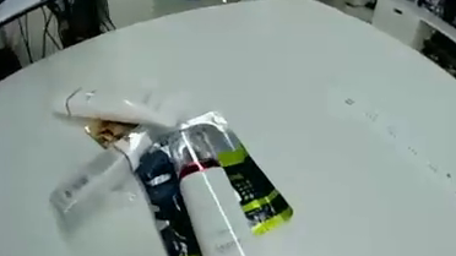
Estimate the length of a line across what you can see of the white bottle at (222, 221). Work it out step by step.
Physical span ≈ 3.8 cm
Opposite edges: (195, 232), (243, 214)
Span in the image = √((243 − 195)² + (232 − 214)²) = 51 px
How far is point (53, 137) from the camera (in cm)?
28.5
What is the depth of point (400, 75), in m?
0.453
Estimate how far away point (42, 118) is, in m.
0.311
